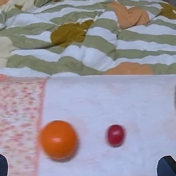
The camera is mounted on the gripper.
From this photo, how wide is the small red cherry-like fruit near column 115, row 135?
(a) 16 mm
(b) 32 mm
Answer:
b
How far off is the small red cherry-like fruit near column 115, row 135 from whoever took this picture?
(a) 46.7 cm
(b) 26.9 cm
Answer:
b
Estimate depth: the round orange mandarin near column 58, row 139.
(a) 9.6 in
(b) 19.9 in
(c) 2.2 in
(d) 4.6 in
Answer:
a
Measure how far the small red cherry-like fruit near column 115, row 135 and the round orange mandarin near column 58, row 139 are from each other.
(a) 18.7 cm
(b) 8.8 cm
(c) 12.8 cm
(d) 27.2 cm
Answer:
b
